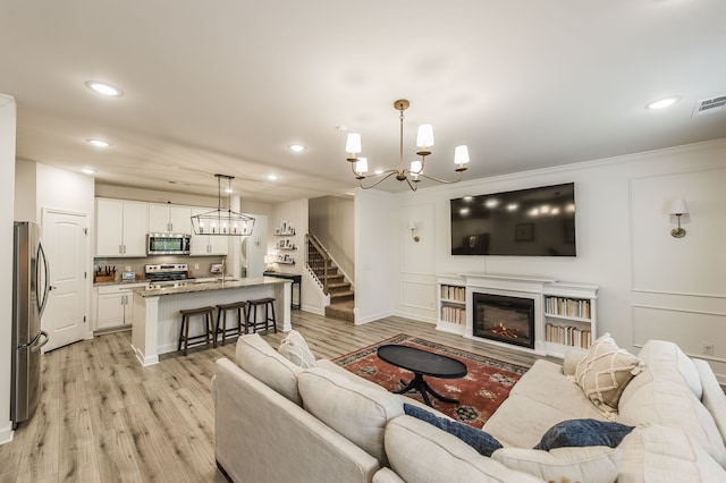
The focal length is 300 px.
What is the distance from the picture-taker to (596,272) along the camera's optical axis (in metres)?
4.22

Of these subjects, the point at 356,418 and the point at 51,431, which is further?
the point at 51,431

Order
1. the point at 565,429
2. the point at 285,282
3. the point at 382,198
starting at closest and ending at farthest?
the point at 565,429
the point at 285,282
the point at 382,198

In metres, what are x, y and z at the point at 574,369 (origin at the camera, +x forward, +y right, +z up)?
(2.56, 1.81, -1.09)

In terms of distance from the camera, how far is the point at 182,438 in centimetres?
240

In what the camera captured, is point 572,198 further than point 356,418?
Yes

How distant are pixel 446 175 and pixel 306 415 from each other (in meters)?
4.38

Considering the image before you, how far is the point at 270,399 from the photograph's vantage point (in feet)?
5.18

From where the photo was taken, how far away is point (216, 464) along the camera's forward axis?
2.12 m

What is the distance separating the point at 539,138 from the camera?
11.0ft

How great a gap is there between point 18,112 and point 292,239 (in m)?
5.17

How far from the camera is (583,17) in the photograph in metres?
1.59

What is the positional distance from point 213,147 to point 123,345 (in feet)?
11.4

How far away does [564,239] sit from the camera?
4.36 metres

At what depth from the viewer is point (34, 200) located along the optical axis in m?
4.18

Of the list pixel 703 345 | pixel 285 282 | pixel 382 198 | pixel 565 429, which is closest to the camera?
pixel 565 429

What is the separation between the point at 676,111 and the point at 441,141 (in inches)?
81.0

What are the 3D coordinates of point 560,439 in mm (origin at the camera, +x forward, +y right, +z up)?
(1190, 789, -789)

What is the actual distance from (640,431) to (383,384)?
2.48m

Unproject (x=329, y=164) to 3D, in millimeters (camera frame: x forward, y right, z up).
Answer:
(4352, -487, 1115)

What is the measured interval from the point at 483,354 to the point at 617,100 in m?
3.36

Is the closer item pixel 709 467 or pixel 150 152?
pixel 709 467

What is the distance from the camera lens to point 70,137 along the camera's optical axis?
3.29m
